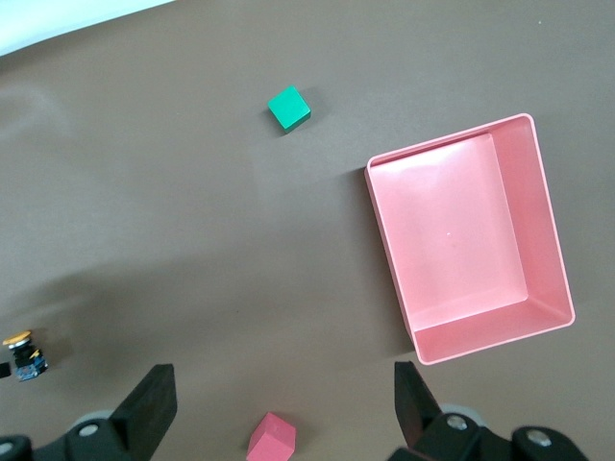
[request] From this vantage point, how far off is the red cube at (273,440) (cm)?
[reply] 61.7 cm, roughly.
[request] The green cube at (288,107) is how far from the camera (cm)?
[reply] 56.7 cm.
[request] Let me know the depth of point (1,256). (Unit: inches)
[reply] Depth: 25.2 in.
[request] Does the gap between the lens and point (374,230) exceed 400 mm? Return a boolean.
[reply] true
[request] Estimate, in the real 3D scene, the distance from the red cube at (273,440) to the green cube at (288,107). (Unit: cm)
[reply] It's about 54.3 cm.
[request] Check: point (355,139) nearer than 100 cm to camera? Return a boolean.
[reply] true
